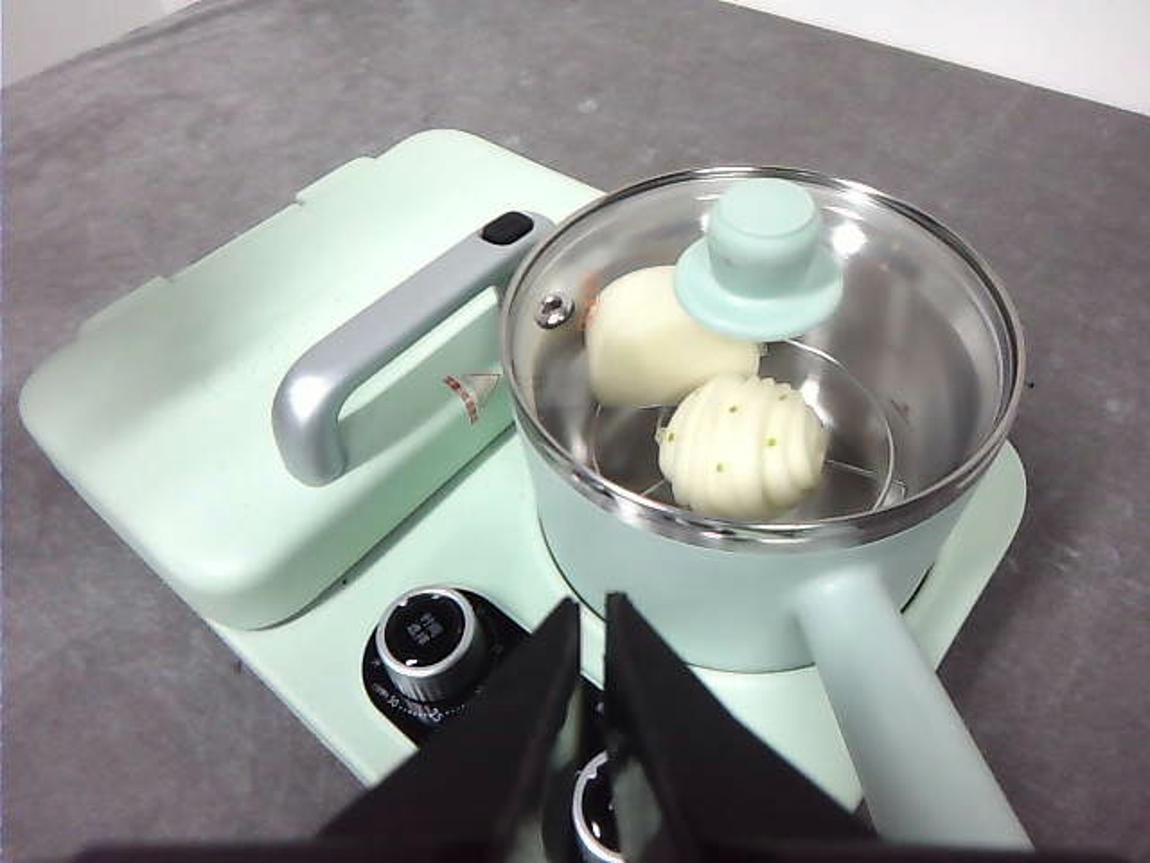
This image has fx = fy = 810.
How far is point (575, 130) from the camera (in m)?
0.600
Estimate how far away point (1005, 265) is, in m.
0.473
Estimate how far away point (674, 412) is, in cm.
29.9
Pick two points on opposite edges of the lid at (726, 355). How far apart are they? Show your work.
Actual size ≈ 15.4 cm
Edges: (505, 361), (1021, 348)
Size in pixels = sqrt((1021 - 505)^2 + (361 - 348)^2) = 516 px
